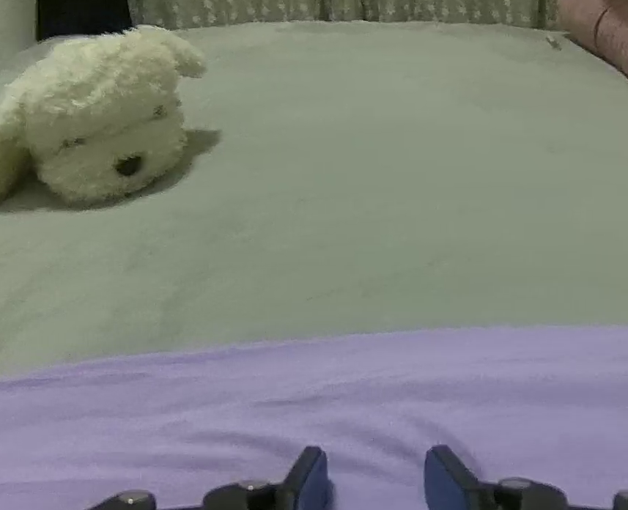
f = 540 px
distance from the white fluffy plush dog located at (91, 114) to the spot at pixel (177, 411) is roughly 24.9 centimeters
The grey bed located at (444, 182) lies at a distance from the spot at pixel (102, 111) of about 24.1 centimeters.
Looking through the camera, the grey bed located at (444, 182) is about 36.1 centimeters away.
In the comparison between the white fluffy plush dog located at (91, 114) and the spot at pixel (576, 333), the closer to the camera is the spot at pixel (576, 333).
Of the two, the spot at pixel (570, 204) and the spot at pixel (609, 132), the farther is the spot at pixel (609, 132).
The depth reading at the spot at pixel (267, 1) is 217.6 centimeters.
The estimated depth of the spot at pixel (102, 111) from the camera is 35.3 centimeters.
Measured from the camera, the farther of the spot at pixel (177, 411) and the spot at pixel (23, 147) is the spot at pixel (23, 147).
